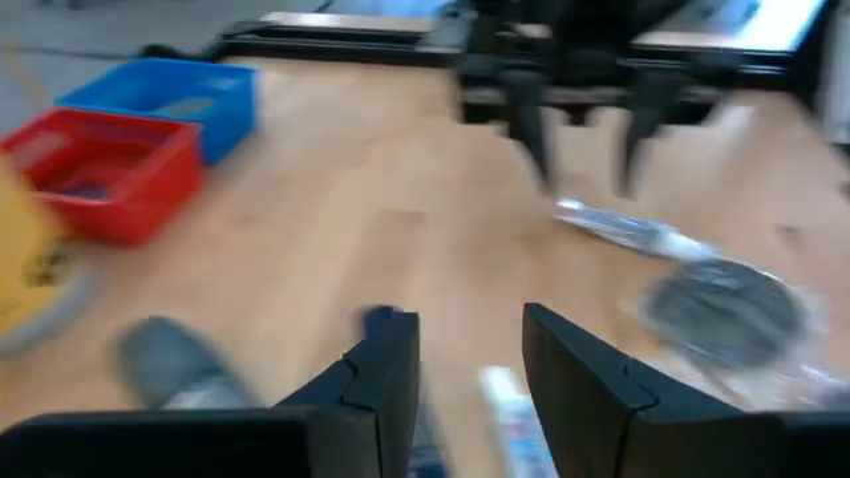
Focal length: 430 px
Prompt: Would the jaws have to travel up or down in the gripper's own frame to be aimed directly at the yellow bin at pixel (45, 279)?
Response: down

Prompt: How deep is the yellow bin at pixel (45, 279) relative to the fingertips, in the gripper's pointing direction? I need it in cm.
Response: 15.2 cm

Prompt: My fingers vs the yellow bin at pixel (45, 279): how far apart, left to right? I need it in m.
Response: left by 0.256 m

